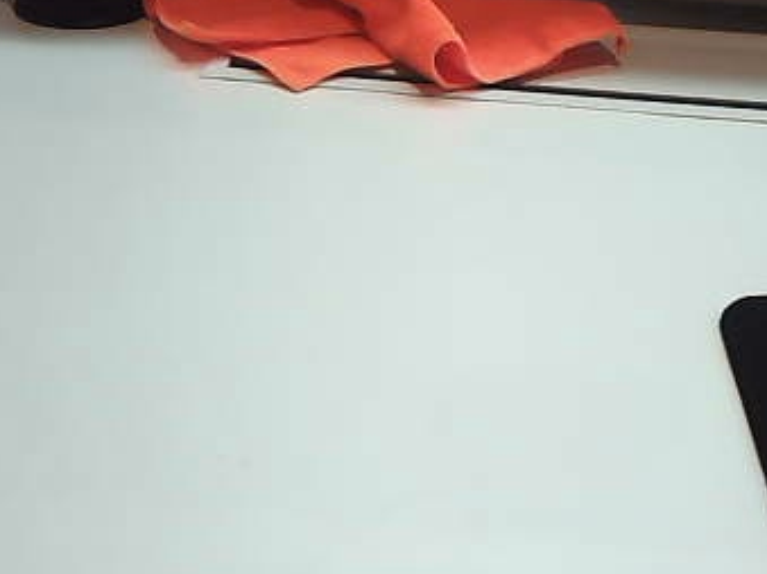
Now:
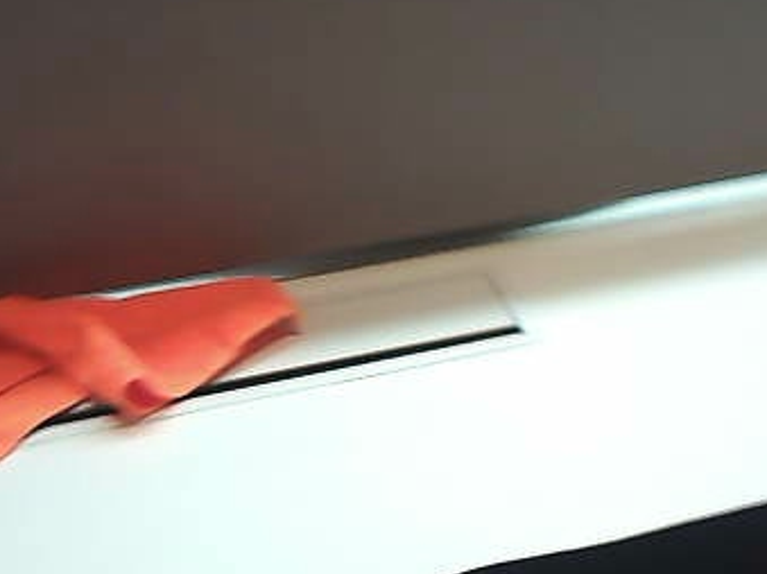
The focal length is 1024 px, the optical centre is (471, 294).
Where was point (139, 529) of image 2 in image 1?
[426, 176]
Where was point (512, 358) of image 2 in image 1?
out of view
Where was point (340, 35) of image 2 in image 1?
out of view
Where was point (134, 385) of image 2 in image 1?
[446, 51]
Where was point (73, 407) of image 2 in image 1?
[380, 68]
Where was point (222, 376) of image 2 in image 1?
[538, 78]
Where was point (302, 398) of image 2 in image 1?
[615, 117]
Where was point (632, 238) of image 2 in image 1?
out of view
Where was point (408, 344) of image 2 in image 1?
[746, 100]
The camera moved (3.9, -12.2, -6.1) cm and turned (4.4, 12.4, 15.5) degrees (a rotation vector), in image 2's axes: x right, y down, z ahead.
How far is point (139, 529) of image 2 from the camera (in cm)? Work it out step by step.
In image 1: (426, 176)
Lens distortion: small
Without the rotation = (426, 176) rotated by (-4.4, -12.4, -15.5) degrees = (181, 299)
Shift in y = 299 − 529 = -230 px
Pixels from centre = 299 − 294 = 5 px
Depth = (focal length × move down − pixels from centre × move ahead) ÷ shift = (1024 × (-12.2) − 5 × (-6.1)) ÷ (-230) = (-12492.8 − (-30.5)) ÷ (-230) = -12462.3 ÷ (-230) = 54.2 cm
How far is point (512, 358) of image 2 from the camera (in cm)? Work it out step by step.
In image 1: out of view, so can't triangulate
Estimated depth ≈ 66.5 cm
